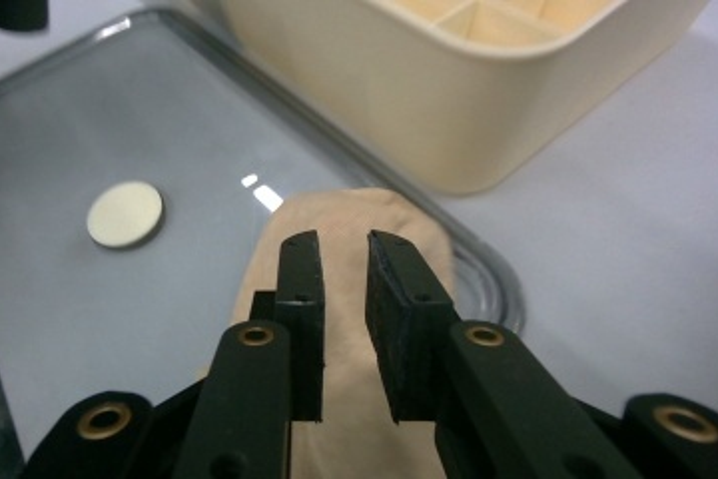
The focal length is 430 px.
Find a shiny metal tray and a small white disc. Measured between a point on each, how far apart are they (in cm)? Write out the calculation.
Shiny metal tray: at (34, 140), depth ≈ 23.6 cm
Small white disc: at (124, 214), depth ≈ 19.5 cm
Difference in the image plane ≈ 7.9 cm
Depth difference = 23.6 − 19.5 = 4.1 cm
Straight-line distance = √(difference in the image plane² + depth difference²) = √(7.9² + 4.1²) = 8.9 cm
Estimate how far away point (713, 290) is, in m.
0.155
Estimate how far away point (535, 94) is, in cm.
13.7
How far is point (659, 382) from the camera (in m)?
0.141
